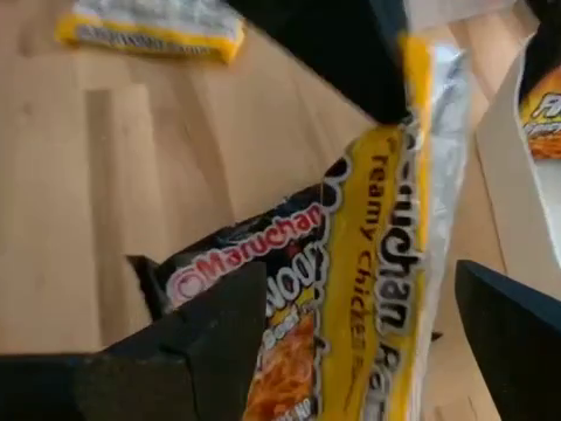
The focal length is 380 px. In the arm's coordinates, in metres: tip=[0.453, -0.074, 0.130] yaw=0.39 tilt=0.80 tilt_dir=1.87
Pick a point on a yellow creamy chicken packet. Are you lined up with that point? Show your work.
Yellow creamy chicken packet: at (383, 253)
Spot straight below the gripper: (367, 275)
Error right in the picture ≈ 0.002 m
Error up in the picture ≈ 0.003 m
Picture right, in the arm's axes = (cos(yaw), sin(yaw)) = (cos(0.39), sin(0.39)) = (0.925, 0.380)
Picture up, in the arm's axes = (-sin(yaw), cos(yaw)) = (-0.380, 0.925)
Move = error right * picture right + error up * picture up = 0.002 * (0.925, 0.380) + 0.003 * (-0.380, 0.925) = (0.001, 0.004) m
Goal = tip + move = (0.453, -0.074) + (0.001, 0.004) = (0.454, -0.070) m
Length of the move = sqrt(0.001^2 + 0.004^2) = 0.004 m
Lined up (within 0.02 m)? 0.004 < 0.02, so yes
